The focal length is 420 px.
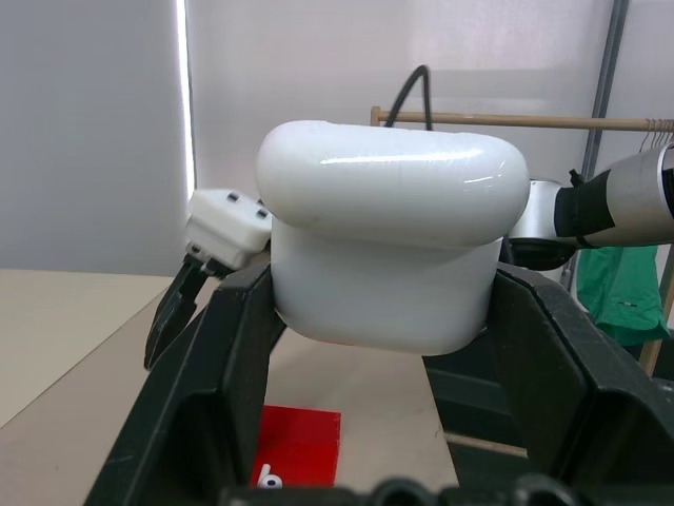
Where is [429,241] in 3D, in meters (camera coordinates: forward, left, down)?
(0.078, -0.017, -0.003)

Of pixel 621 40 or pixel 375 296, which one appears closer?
pixel 375 296

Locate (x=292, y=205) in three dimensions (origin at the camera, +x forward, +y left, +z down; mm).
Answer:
(77, 8, -9)

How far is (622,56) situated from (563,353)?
46.73 inches

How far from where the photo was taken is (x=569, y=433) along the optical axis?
0.206ft

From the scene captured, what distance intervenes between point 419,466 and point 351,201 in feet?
0.984

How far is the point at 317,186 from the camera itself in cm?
7.5

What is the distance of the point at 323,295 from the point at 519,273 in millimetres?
42

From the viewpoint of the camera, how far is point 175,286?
0.261 m

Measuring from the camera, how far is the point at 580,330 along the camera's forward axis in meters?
0.066

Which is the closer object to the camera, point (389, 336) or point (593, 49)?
point (389, 336)

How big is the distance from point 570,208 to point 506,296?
298 mm

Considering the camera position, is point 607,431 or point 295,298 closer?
point 607,431

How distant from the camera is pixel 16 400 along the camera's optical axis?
39.1cm

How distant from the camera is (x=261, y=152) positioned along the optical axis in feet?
0.264

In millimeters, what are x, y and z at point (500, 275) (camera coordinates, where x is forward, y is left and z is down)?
(91, -36, 4)

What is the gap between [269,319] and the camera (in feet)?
0.302

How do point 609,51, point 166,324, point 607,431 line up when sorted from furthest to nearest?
1. point 609,51
2. point 166,324
3. point 607,431

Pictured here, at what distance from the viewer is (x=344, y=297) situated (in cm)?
9.1

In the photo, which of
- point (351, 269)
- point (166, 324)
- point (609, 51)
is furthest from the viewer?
point (609, 51)

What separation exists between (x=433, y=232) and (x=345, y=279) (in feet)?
0.076

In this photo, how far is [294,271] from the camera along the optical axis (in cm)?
9.1

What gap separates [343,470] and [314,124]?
0.971ft
